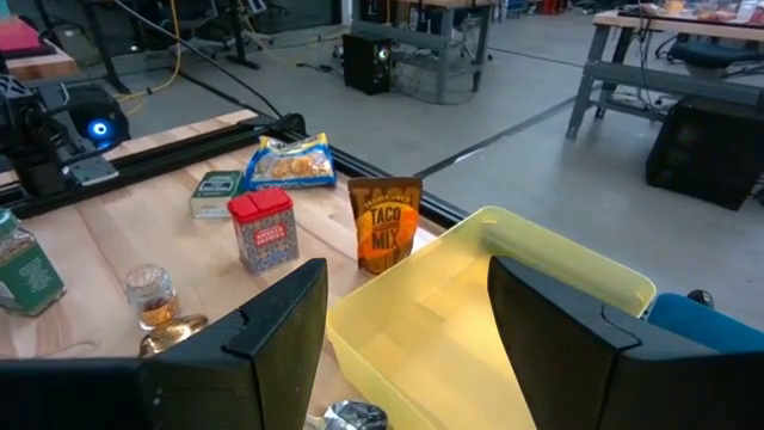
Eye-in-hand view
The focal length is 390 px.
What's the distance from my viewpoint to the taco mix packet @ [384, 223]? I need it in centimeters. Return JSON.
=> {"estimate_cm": 42.5}
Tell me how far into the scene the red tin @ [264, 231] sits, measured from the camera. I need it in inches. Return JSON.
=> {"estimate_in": 16.9}
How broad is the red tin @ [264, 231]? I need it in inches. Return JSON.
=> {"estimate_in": 2.6}
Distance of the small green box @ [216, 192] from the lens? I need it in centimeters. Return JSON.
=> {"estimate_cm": 54.4}
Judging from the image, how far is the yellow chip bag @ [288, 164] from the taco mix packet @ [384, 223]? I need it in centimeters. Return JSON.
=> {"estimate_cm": 25.5}
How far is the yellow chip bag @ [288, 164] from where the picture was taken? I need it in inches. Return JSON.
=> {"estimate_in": 24.1}
